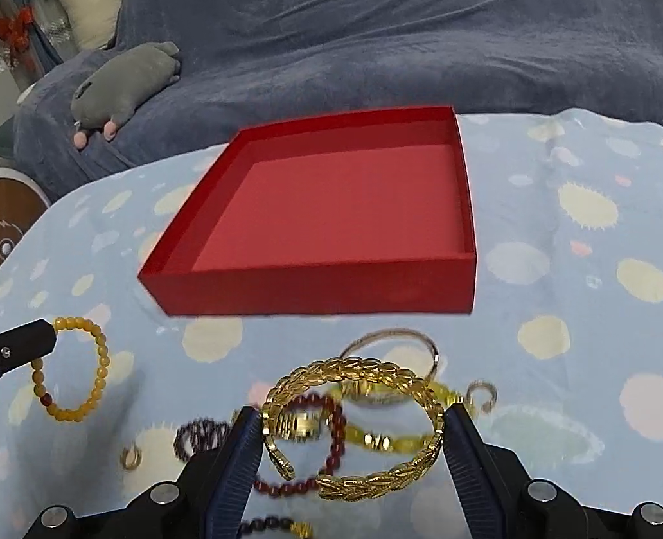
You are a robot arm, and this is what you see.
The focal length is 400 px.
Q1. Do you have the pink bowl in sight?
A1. Nope

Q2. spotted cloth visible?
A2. Yep

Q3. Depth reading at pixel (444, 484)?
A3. 17 cm

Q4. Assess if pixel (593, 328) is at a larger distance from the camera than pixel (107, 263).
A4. Nope

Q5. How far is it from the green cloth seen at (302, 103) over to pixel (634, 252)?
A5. Not in the image

